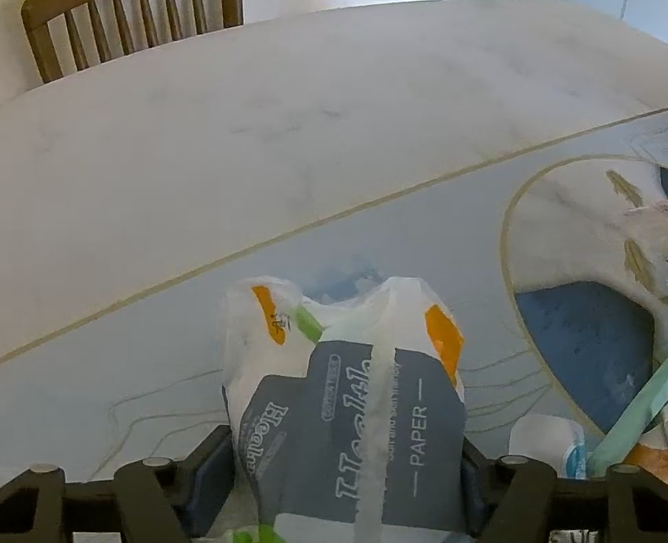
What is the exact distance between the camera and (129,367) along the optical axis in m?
0.192

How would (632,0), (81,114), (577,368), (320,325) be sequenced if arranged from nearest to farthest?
1. (320,325)
2. (577,368)
3. (81,114)
4. (632,0)

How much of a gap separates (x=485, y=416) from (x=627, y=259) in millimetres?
129

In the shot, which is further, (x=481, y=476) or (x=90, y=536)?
(x=90, y=536)

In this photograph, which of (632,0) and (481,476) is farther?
(632,0)

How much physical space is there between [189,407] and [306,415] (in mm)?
89

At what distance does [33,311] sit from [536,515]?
226 mm

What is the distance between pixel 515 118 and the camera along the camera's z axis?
334mm

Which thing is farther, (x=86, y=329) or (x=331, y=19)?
(x=331, y=19)

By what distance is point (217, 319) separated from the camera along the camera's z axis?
0.210 metres

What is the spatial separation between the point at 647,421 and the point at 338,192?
18.5cm

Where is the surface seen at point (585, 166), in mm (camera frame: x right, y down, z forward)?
(160, -70, 297)

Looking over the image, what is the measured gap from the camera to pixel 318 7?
1134mm

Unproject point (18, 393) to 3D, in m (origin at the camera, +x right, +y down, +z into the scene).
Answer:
(-0.133, 0.049, 0.182)

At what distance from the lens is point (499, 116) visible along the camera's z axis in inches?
13.13

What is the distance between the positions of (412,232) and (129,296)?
0.137 metres

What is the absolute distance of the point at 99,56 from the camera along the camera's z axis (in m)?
0.878

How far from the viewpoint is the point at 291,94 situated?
350 millimetres

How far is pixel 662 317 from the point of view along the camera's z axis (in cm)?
21.0

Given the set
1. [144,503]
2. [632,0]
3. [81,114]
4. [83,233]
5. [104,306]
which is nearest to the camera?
[144,503]

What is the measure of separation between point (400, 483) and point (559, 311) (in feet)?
0.467

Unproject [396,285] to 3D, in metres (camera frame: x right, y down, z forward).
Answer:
(0.017, 0.004, 0.141)

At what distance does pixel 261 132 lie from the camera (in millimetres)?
314
